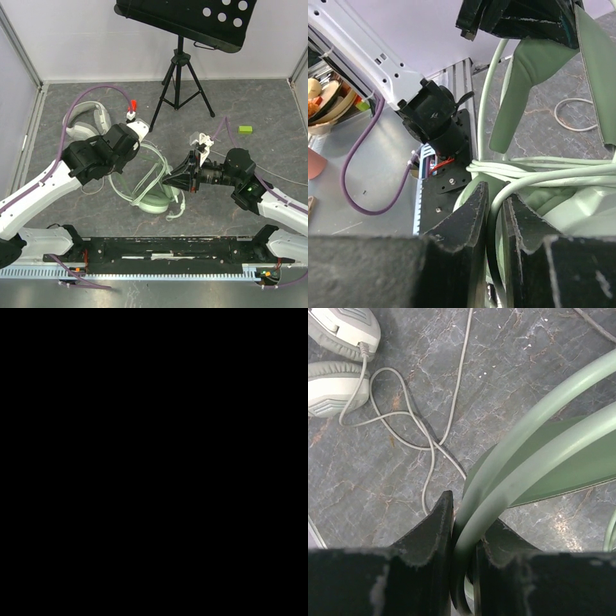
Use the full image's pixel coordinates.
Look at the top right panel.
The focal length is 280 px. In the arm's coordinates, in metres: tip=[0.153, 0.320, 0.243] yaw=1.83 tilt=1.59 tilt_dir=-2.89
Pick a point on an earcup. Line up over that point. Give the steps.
Earcup: at (612, 218)
Going straight down, the gripper lands at: (573, 291)
Offset right in the image ≈ 0.055 m
Offset up in the image ≈ -0.019 m, after correcting for the viewing angle (in raw pixels, the point is above the landing spot)
Image right, in the arm's axes = (cos(yaw), sin(yaw)) = (cos(1.83), sin(1.83)) = (-0.256, 0.967)
Image up, in the arm's axes = (-sin(yaw), cos(yaw)) = (-0.967, -0.256)
Move = offset right × image right + offset up × image up = 0.055 × (-0.256, 0.967) + (-0.019) × (-0.967, -0.256) = (0.004, 0.058) m
New position = tip + move = (0.153, 0.320) + (0.004, 0.058) = (0.157, 0.378) m
Distance to move = √(0.004² + 0.058²) = 0.058 m
Already lined up (within 0.02 m)? 0.058 ≥ 0.02, so no
